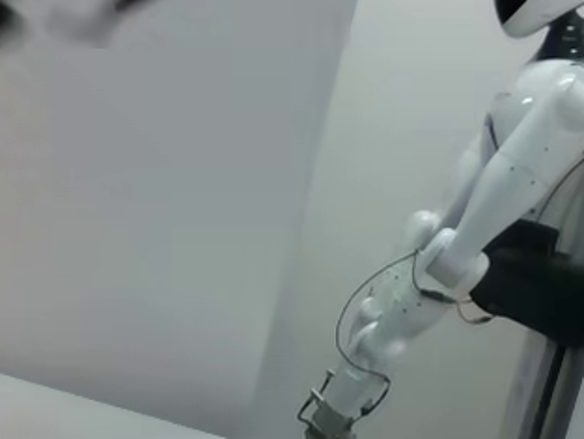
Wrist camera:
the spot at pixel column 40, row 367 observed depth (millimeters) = 857
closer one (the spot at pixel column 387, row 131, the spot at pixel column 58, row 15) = spot at pixel column 58, row 15
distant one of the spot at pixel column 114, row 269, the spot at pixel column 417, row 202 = spot at pixel column 417, row 202
